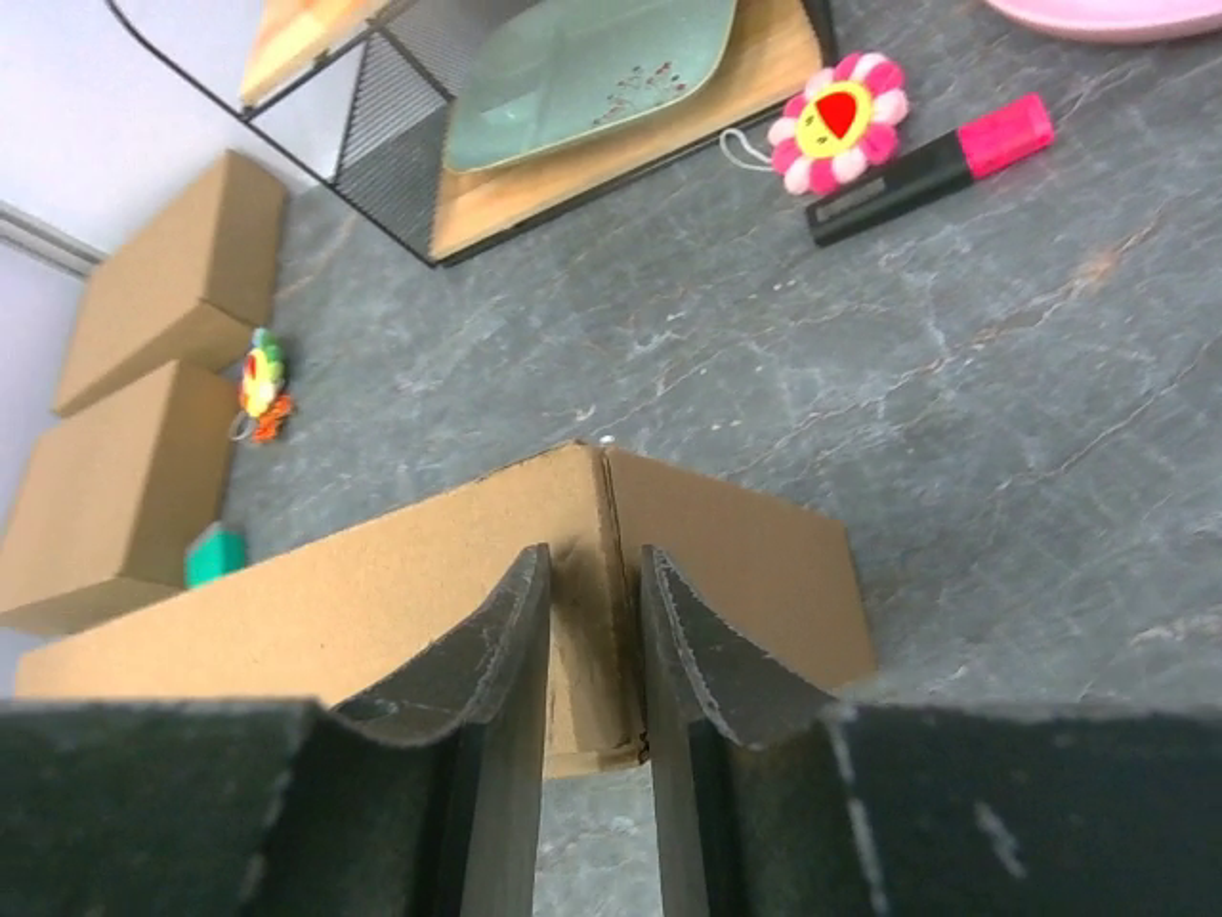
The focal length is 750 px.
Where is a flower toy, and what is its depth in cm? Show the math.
Pixel: (264, 402)
Opposite edges: (257, 442), (275, 339)
Apparent span = sqrt((275 - 257)^2 + (442 - 339)^2) = 105 px
Actual span: about 8.4 cm
Depth = focal length * actual span / apparent span = 750 * 8.4 / 105 = 60.0 cm
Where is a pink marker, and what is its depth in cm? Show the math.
Pixel: (969, 153)
Opposite edges: (918, 150), (941, 198)
Apparent span = sqrt((941 - 918)^2 + (198 - 150)^2) = 53 px
Actual span: about 2.4 cm
Depth = focal length * actual span / apparent span = 750 * 2.4 / 53 = 34.0 cm
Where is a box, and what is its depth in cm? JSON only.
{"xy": [184, 291], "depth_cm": 63.5}
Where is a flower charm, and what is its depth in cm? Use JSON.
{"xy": [833, 132], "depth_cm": 36.3}
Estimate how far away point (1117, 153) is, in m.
0.300
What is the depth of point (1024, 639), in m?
0.262
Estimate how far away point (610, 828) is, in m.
0.324
